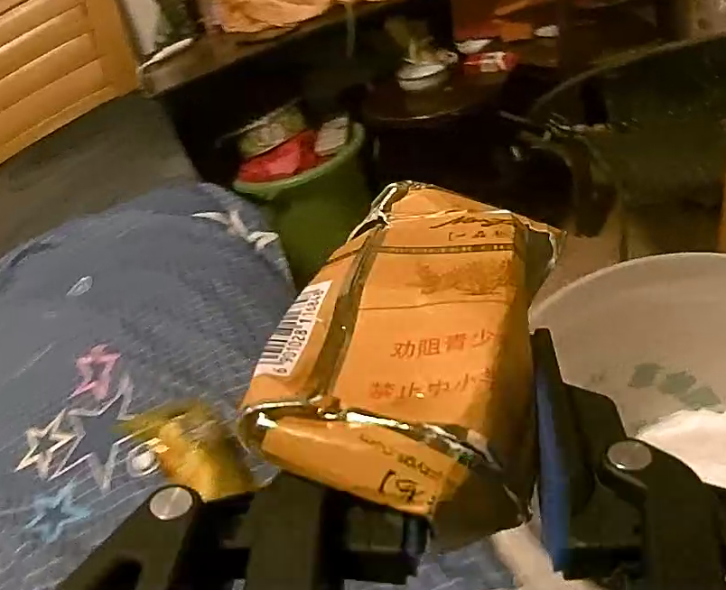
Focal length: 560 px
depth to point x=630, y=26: 1.061 m
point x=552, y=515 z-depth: 0.071 m
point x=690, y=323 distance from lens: 0.342 m
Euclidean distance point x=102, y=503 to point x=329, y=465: 0.346 m
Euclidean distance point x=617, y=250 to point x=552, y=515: 1.233 m
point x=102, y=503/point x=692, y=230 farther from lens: point x=692, y=230
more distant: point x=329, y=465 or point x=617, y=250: point x=617, y=250
